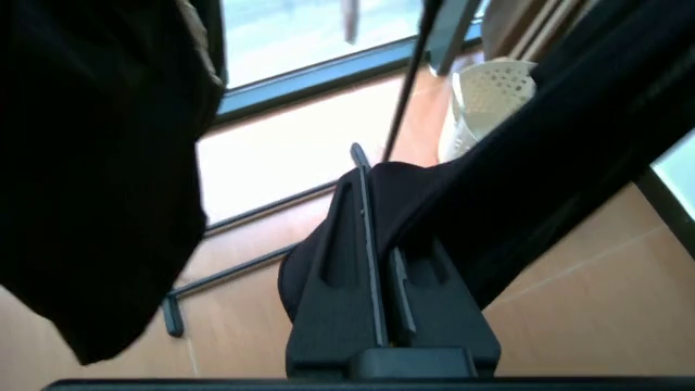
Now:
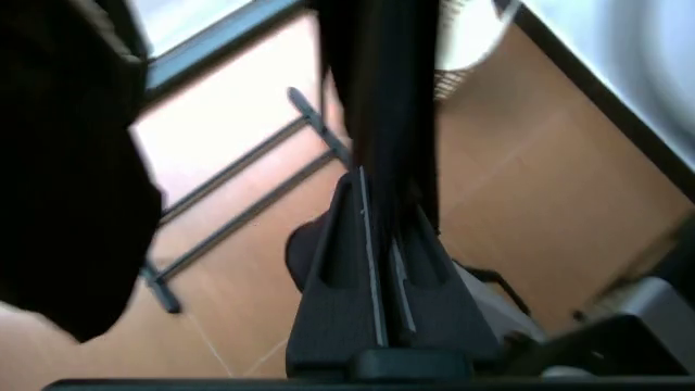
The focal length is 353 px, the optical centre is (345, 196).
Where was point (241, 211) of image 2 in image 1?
[273, 250]
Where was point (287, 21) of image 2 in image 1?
[369, 80]
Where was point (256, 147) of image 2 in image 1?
[307, 191]
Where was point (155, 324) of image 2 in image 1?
[153, 343]
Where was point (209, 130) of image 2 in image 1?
[266, 163]
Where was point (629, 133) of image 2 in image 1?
out of view
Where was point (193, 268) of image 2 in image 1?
[208, 295]
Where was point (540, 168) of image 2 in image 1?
[602, 293]
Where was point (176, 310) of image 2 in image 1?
[178, 333]
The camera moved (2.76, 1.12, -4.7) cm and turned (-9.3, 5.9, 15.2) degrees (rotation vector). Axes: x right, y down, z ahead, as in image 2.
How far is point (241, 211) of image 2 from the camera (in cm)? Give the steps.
Match in image 1: (273, 250)
Lens distortion: small
With the camera's turn undone = (273, 250) rotated by (9.3, -5.9, -15.2) degrees = (245, 215)
Shift in x = 245 - 241 = 4 px, too small to triangulate
Depth by eye ≈ 112.5 cm
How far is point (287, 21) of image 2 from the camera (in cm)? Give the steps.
Match in image 1: (369, 80)
Lens distortion: small
With the camera's turn undone = (369, 80) rotated by (9.3, -5.9, -15.2) degrees = (292, 15)
Shift in y = 15 - 21 = -6 px, too small to triangulate
Depth by eye ≈ 127.7 cm
